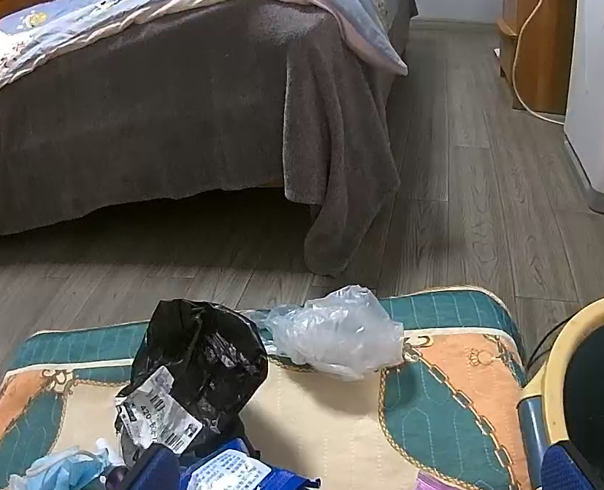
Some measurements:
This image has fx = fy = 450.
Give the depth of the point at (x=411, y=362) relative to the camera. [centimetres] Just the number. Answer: 33.4
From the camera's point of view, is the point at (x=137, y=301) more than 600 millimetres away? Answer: Yes.
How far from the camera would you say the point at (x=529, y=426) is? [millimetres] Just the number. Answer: 246
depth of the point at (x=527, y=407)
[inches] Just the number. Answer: 10.0
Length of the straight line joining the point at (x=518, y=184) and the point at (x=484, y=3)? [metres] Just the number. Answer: 2.309
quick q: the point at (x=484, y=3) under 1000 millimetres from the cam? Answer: No.
